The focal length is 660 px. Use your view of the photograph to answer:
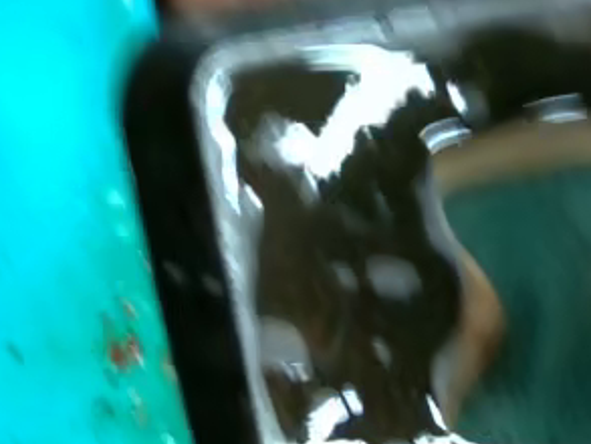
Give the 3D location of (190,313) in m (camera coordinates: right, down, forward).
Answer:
(-0.033, 0.029, 0.202)

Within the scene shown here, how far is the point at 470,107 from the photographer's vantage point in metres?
0.193

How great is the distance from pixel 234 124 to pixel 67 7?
0.224ft

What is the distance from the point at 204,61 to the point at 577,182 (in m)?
0.115

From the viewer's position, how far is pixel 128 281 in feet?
0.779

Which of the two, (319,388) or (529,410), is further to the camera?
(319,388)

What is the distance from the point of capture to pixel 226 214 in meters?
0.219

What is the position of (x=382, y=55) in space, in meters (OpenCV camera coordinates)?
(0.025, -0.048, 0.196)

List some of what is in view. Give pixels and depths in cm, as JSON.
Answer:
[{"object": "sponge", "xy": [551, 297], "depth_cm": 17.4}]

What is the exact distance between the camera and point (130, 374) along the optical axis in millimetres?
246

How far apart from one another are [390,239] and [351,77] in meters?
0.051

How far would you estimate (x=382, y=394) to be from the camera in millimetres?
220

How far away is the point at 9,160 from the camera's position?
9.38 inches

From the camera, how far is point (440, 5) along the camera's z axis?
189mm

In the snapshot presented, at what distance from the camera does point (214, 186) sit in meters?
0.218

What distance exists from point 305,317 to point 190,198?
0.056 metres

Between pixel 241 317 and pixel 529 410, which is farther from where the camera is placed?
pixel 241 317
